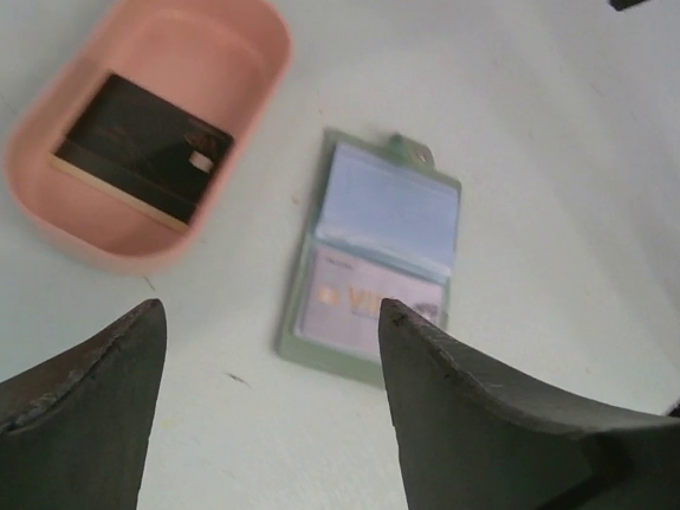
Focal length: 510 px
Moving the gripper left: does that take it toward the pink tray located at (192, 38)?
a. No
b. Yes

b

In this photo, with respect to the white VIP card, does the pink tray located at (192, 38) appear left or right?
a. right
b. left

b

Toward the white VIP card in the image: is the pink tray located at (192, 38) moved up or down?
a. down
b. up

a

